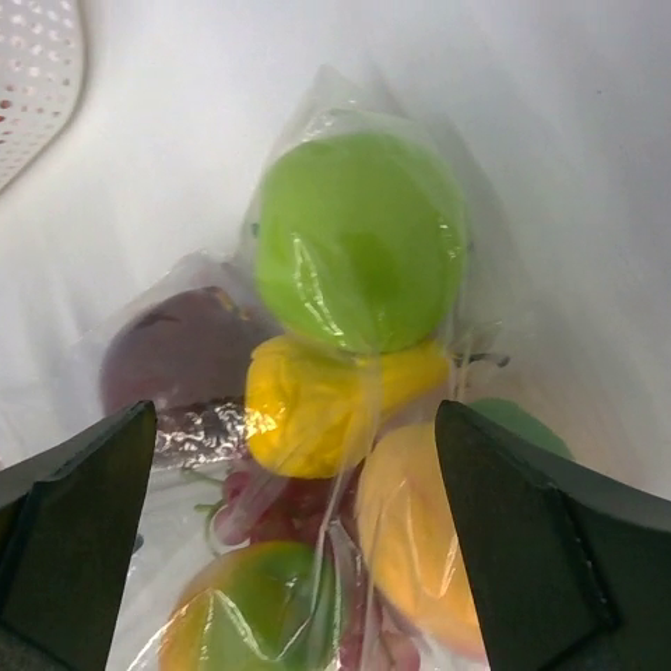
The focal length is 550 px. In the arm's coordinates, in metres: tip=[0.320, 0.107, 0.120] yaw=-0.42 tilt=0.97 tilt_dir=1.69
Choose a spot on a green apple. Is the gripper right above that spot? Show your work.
Green apple: at (361, 234)
Going straight down, the gripper lands at: (375, 389)
Offset right in the picture ≈ 0.000 m
Offset up in the picture ≈ 0.050 m
Picture right, in the arm's axes = (cos(yaw), sin(yaw)) = (cos(-0.42), sin(-0.42)) = (0.913, -0.408)
Picture up, in the arm's axes = (-sin(yaw), cos(yaw)) = (0.408, 0.913)
Move = offset right × picture right + offset up × picture up = 0.000 × (0.913, -0.408) + 0.050 × (0.408, 0.913) = (0.020, 0.046) m
Goal = tip + move = (0.320, 0.107) + (0.020, 0.046) = (0.340, 0.153) m
Distance to move = √(0.020² + 0.046²) = 0.050 m
Lined up (within 0.02 m)? 0.050 ≥ 0.02, so no
